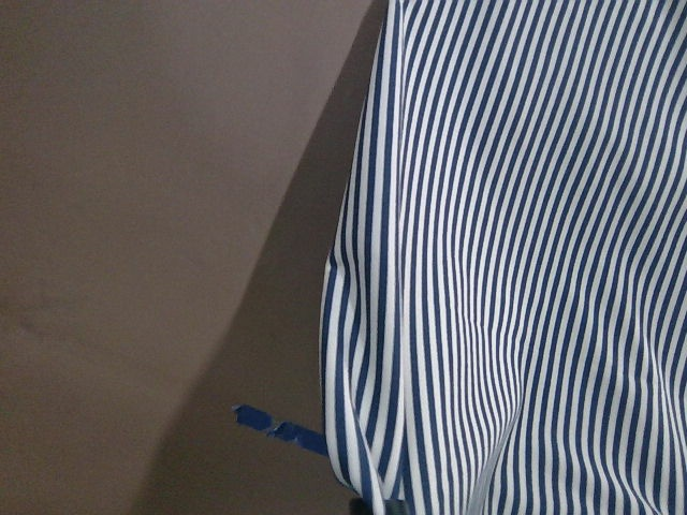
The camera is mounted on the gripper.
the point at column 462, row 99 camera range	271 mm
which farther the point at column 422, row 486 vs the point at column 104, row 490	the point at column 104, row 490
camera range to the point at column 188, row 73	240 mm
